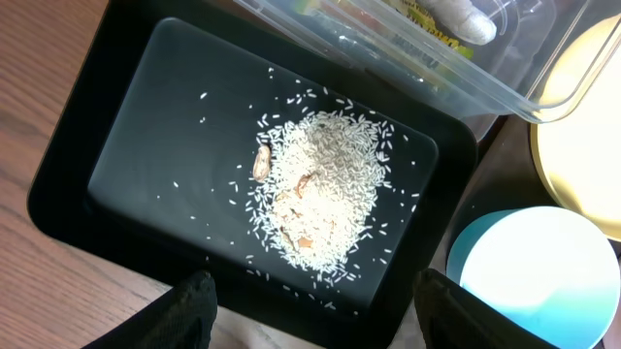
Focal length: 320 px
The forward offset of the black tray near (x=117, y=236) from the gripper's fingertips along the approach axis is 12.6 cm.
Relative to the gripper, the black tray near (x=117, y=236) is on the left.
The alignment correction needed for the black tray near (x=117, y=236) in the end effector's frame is 15.1 cm left and 7.7 cm down.
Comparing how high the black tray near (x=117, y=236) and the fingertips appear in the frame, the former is higher.
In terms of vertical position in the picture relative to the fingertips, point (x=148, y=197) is further up.
